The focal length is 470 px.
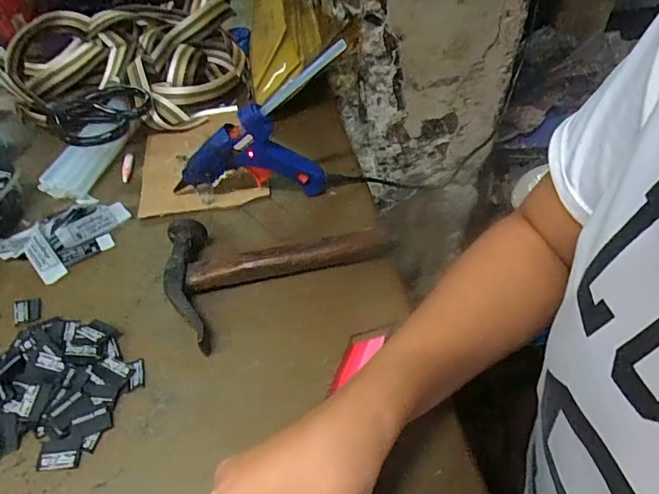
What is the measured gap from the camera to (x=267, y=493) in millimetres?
212

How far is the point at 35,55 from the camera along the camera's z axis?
2.430ft

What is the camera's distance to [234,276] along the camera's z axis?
378 mm

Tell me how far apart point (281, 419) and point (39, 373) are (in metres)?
0.17

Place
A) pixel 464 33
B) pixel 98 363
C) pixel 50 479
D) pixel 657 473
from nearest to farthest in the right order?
pixel 657 473, pixel 50 479, pixel 98 363, pixel 464 33

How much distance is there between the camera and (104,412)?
312mm

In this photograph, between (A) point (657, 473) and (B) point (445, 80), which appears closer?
(A) point (657, 473)

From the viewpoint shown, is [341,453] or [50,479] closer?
[341,453]

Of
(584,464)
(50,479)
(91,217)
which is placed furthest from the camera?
(91,217)

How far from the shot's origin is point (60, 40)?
2.297ft

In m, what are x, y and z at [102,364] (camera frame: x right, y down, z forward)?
(-0.161, 0.083, 0.332)

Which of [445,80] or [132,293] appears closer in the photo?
[132,293]

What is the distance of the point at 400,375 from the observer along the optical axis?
24.6cm

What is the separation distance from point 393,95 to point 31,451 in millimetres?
478

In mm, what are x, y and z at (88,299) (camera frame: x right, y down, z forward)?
(-200, 44, 387)

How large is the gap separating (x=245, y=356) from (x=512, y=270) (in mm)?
195

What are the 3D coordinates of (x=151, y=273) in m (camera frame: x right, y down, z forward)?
(-0.154, 0.023, 0.406)

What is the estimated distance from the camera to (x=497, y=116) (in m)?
0.59

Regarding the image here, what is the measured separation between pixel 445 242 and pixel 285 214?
40.5cm

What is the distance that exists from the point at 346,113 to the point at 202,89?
189 mm

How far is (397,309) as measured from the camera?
365 mm

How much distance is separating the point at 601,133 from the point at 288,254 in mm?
232

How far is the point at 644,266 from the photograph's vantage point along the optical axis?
0.614 feet
